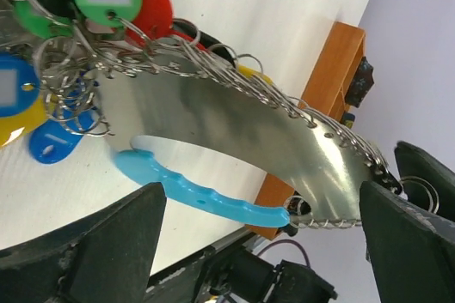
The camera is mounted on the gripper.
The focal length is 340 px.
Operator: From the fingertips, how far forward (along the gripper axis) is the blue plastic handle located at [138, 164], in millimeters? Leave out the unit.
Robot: 29
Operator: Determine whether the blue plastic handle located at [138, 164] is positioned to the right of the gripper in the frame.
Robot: No
